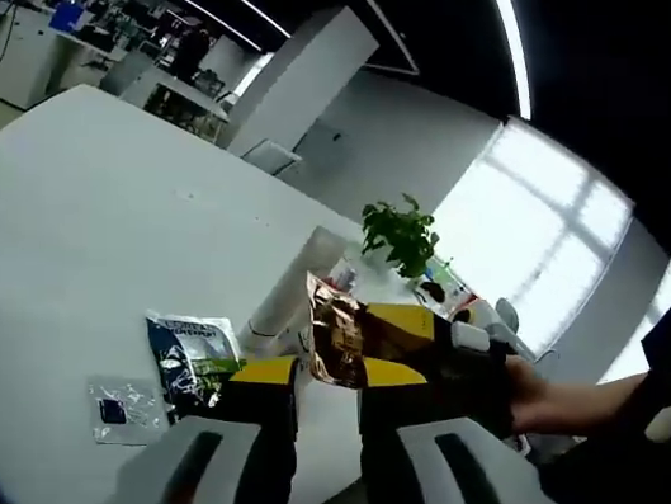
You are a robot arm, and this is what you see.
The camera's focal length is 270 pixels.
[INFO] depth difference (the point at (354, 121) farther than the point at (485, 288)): 1.19 metres.
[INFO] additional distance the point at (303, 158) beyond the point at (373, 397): 3.67 metres.
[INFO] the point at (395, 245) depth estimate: 1.06 metres.
